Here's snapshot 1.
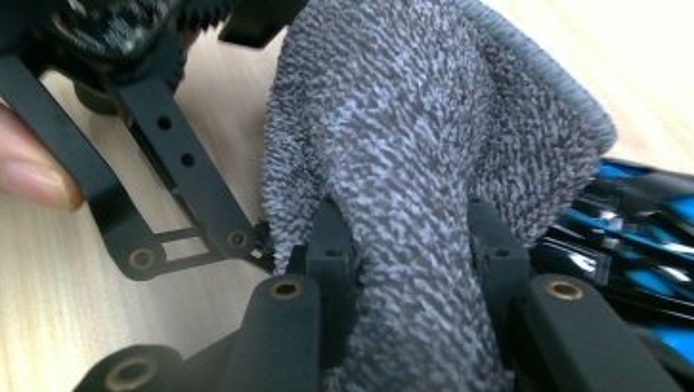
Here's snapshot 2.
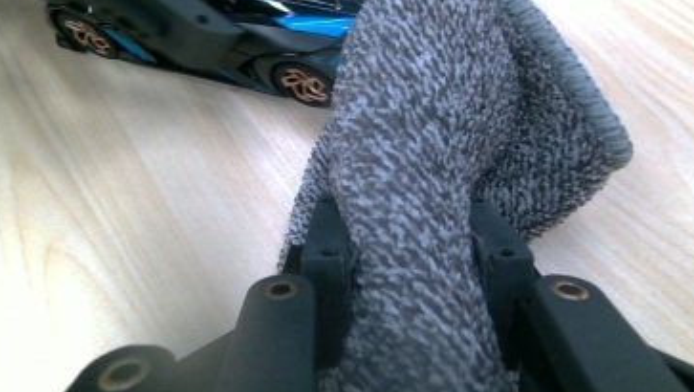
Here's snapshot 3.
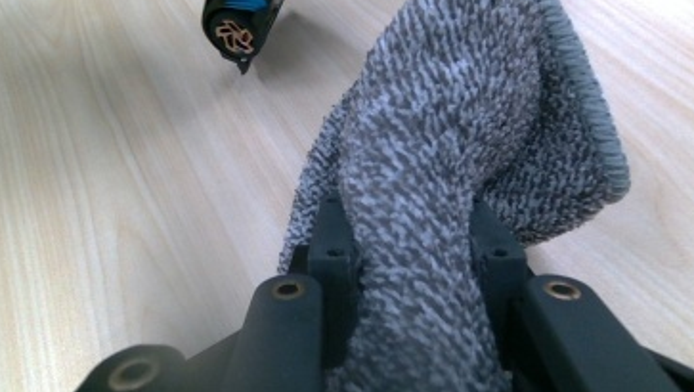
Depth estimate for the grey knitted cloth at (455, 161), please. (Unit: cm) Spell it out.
Eight centimetres
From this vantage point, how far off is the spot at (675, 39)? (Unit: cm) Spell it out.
Eighteen centimetres
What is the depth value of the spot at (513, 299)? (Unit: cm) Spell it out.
Seven centimetres
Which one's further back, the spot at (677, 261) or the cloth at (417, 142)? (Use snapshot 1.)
The spot at (677, 261)
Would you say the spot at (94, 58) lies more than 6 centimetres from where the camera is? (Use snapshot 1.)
Yep
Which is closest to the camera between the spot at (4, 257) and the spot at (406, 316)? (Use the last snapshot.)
The spot at (406, 316)
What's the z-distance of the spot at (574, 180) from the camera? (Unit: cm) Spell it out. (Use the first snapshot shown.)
Nine centimetres
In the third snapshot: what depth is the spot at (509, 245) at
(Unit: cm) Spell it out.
Eight centimetres
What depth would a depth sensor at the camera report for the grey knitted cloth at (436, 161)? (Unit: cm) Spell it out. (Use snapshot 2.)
Eight centimetres
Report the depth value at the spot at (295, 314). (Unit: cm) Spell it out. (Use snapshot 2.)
Six centimetres
